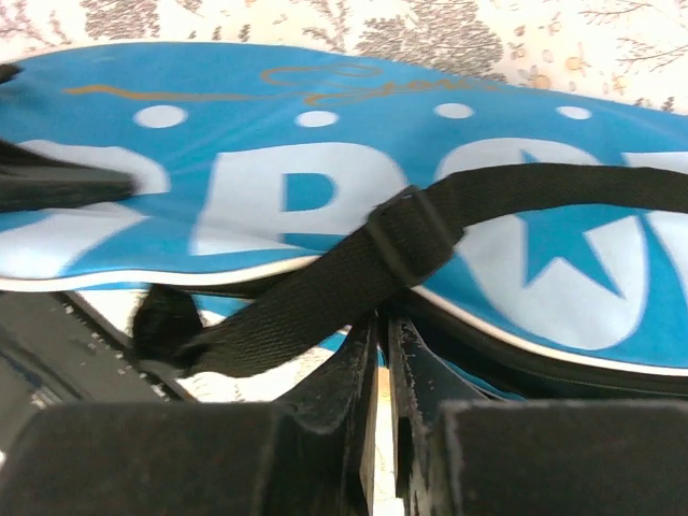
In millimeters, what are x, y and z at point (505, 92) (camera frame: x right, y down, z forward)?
(93, -94, 258)

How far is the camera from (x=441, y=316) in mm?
132

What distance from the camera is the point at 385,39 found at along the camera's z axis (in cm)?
30.9

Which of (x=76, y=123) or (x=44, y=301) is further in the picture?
(x=44, y=301)

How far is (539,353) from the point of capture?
132 mm

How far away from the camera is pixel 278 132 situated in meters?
0.21

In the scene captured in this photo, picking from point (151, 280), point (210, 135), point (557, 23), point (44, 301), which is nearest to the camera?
point (151, 280)

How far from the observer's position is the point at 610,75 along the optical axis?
11.34 inches

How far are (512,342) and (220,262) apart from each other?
0.285 feet

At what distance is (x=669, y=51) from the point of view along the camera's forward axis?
0.28 meters

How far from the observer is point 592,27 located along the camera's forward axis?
28.8 cm

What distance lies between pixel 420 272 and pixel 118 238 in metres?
0.09

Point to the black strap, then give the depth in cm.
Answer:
(401, 242), 13.0 cm

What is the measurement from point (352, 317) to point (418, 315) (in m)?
0.02

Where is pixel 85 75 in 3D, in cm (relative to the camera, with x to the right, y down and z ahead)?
(-12.0, -8.5, 22.8)

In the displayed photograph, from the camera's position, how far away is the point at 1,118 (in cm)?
20.1

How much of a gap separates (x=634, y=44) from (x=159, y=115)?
0.29 meters

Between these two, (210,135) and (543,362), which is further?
(210,135)
